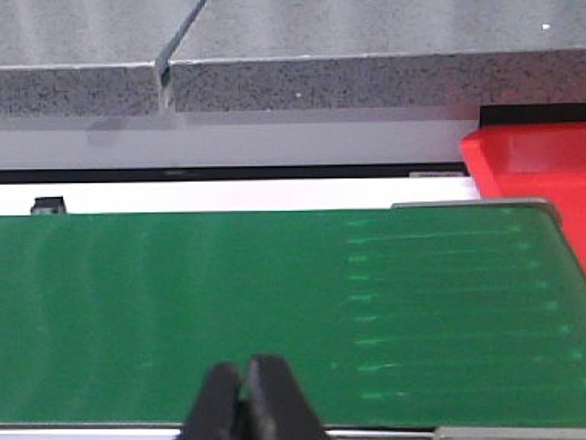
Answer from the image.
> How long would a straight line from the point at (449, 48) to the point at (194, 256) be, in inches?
10.3 inches
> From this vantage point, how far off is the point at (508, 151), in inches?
21.5 inches
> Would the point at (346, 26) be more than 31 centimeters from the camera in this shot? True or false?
true
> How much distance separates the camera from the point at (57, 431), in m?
0.257 meters
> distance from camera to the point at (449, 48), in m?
0.515 meters
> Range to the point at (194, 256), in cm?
34.5 centimeters
